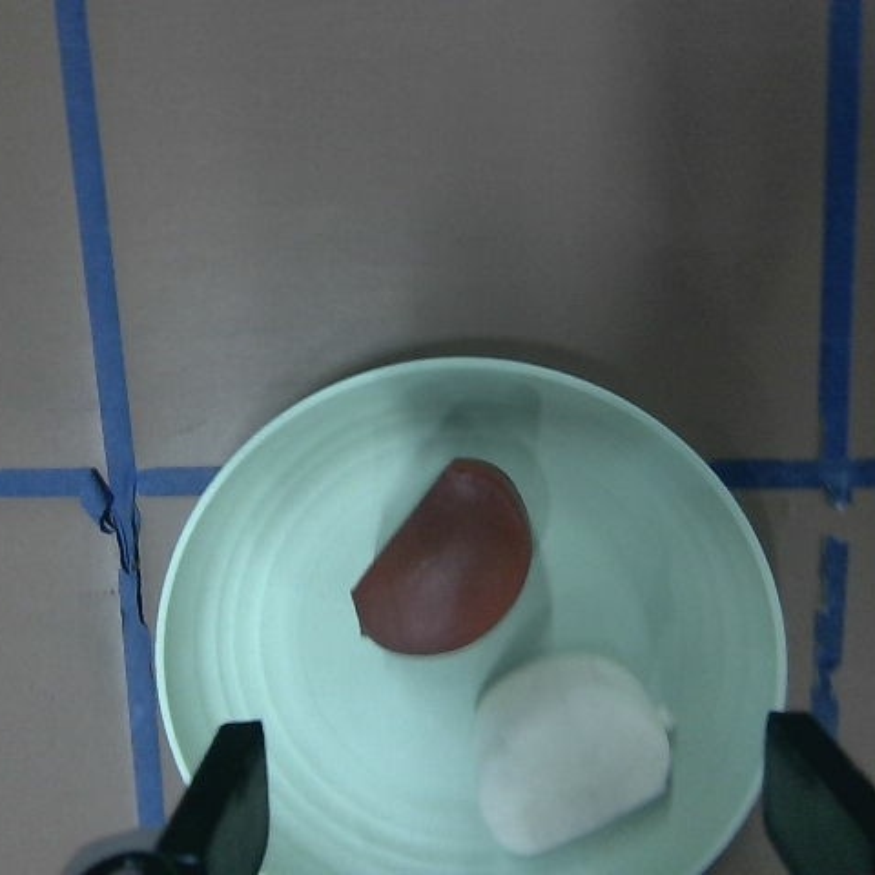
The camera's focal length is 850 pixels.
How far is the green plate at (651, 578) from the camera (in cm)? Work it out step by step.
Real span ≈ 19.3 cm
Edge pixels: (159, 616), (781, 616)
Span in the image = 781 − 159 = 622 px
Distance = focal length × real span ÷ span in the image = 850 × 19.3 ÷ 622 = 26.4 cm
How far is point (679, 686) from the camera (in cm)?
28.4
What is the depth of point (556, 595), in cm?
28.4
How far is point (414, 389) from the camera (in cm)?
26.1
